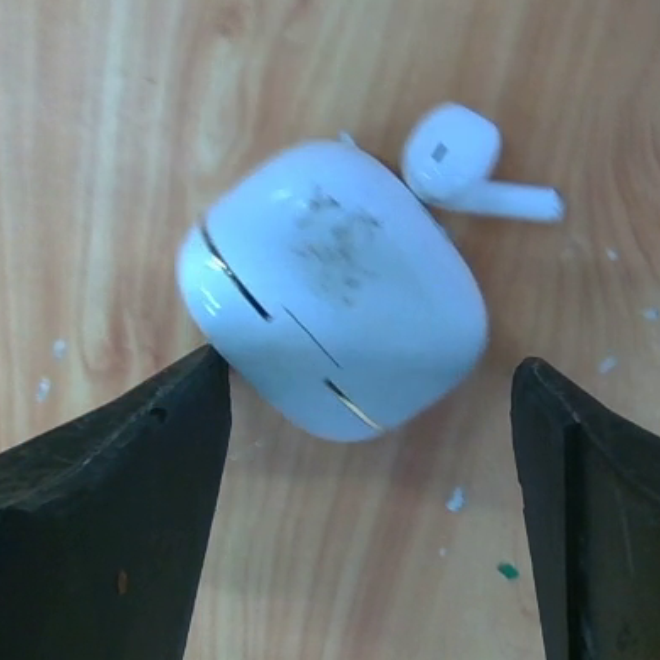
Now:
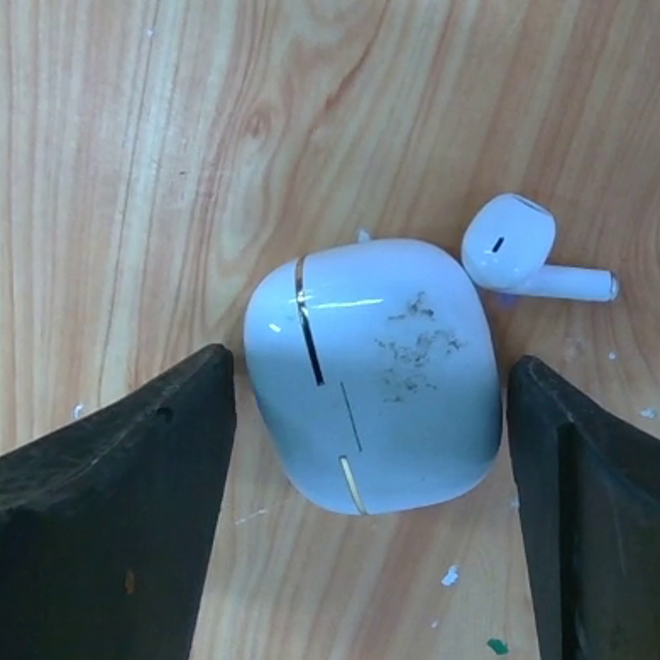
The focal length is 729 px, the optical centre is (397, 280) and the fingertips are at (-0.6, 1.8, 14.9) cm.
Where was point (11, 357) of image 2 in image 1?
out of view
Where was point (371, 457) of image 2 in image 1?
[353, 370]
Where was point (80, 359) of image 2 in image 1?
[57, 292]
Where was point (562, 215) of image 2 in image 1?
[550, 107]
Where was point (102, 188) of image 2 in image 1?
[67, 103]
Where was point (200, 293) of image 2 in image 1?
[179, 212]
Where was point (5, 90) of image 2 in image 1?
out of view
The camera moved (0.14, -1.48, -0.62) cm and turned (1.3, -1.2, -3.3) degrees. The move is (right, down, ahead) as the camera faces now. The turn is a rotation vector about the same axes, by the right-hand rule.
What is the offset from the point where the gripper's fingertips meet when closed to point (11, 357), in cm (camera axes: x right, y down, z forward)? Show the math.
Same point in image 1: out of view, so can't triangulate
Estimated depth ≈ 15.4 cm
Right of the camera = (x - centre x) · depth / focal length = (11 - 397) · 15.4 / 729 = -8.2 cm
Down from the camera = (y - centre y) · depth / focal length = (357 - 280) · 15.4 / 729 = 1.6 cm
From the fingertips = (right, down, depth) - fingertips = (-8.2, 1.6, 15.4) - (-0.6, 1.8, 14.9) = (-7.6, -0.2, 0.5) cm
Between the fingers? no
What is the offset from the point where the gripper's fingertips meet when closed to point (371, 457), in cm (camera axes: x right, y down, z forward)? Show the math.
Same point in image 1: (353, 370)
Lens distortion: small
With the camera's turn undone = (353, 370) rotated by (-1.3, 1.2, 3.3) degrees = (363, 384)
Parallax in y = 384 - 457 = -73 px
Pixels from centre = 384 - 280 = 104 px
Depth = (focal length · move down - pixels from centre · move ahead) / parallax = (729 · (-1.48) - 104 · (-0.62)) / (-73) = (-1078.92 - (-64.48)) / (-73) = -1014.44 / (-73) = 13.9 cm
Right of the camera = (x - centre x) · depth / focal length = (371 - 397) · 13.9 / 729 = -0.5 cm
Down from the camera = (y - centre y) · depth / focal length = (457 - 280) · 13.9 / 729 = 3.4 cm
From the fingertips = (right, down, depth) - fingertips = (-0.5, 3.4, 13.9) - (-0.6, 1.8, 14.9) = (0.1, 1.6, -1.0) cm
Between the fingers? yes
